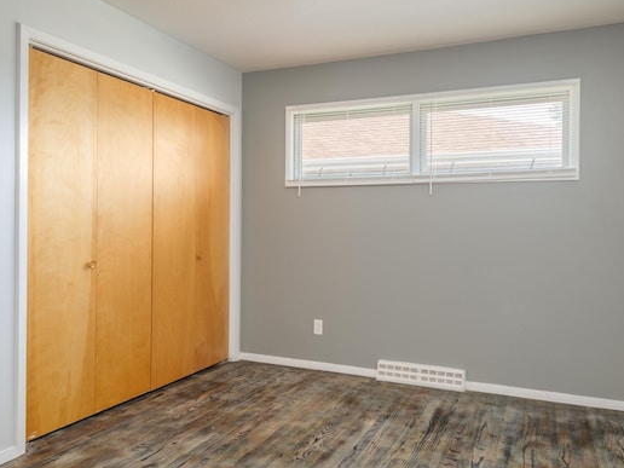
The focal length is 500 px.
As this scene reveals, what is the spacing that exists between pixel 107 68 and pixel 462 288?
2766 mm

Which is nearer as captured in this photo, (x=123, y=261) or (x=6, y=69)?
(x=6, y=69)

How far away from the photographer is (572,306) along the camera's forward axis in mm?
3311

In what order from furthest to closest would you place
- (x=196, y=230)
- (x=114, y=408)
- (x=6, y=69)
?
(x=196, y=230), (x=114, y=408), (x=6, y=69)

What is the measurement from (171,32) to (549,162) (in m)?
2.75

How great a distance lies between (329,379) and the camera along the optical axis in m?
3.86

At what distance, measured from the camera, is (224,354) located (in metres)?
4.27

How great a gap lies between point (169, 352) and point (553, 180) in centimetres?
293

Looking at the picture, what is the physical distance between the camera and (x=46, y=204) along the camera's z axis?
2717 mm

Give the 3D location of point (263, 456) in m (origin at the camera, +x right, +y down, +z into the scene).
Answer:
(-0.25, 1.13, 2.55)

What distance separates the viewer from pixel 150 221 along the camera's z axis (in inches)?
136

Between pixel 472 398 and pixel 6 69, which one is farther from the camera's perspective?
pixel 472 398

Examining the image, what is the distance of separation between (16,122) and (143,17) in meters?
1.18

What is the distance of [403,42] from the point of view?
3.62 metres

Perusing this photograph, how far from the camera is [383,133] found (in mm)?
3936

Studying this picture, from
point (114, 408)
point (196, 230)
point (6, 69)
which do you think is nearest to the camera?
point (6, 69)

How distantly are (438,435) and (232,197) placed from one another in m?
2.49

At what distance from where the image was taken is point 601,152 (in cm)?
324

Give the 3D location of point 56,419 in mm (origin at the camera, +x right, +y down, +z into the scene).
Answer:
(-1410, 1021, 2805)

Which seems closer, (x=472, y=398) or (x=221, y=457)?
(x=221, y=457)

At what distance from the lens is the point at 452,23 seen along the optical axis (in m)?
3.25

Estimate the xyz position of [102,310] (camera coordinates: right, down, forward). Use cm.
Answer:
(-128, 46, 309)

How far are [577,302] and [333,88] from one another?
7.88 ft
